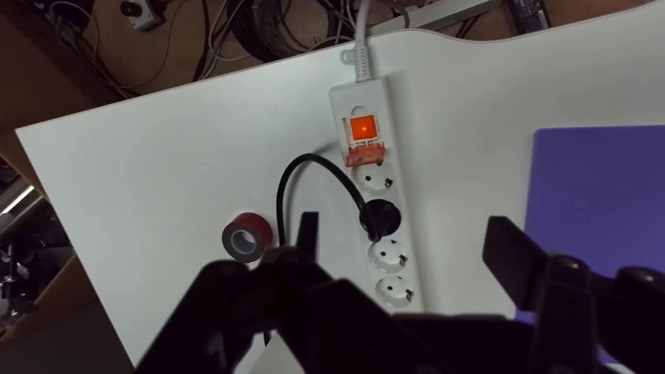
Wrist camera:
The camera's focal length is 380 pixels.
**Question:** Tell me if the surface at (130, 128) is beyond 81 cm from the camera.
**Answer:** No.

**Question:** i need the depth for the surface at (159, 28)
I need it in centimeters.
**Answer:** 115.6 cm.

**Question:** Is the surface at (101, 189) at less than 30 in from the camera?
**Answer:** Yes.

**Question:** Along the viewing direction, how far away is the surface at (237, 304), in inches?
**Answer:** 4.1 in.

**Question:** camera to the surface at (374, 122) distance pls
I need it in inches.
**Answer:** 13.2 in.

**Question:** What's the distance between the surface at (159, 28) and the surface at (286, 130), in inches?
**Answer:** 39.2 in.

